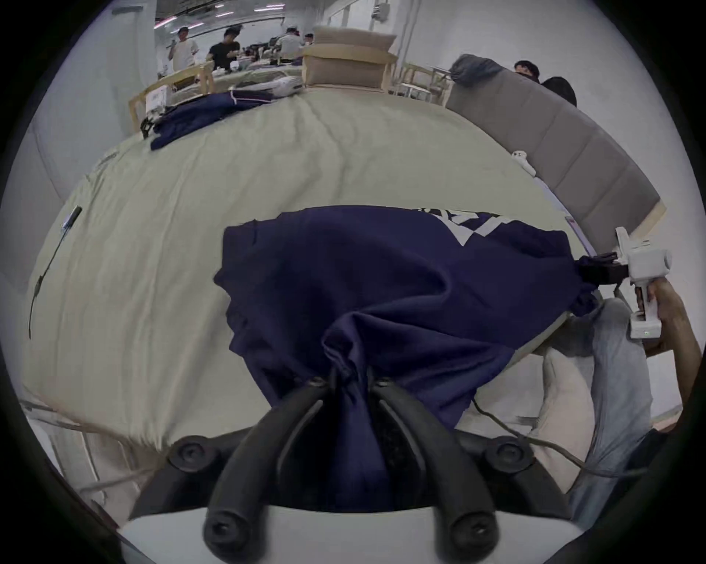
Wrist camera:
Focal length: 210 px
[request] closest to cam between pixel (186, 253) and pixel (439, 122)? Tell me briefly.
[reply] Pixel (186, 253) is closer to the camera.
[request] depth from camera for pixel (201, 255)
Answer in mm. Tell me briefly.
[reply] 189mm from the camera.
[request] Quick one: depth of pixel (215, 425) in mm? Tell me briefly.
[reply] 118mm from the camera.
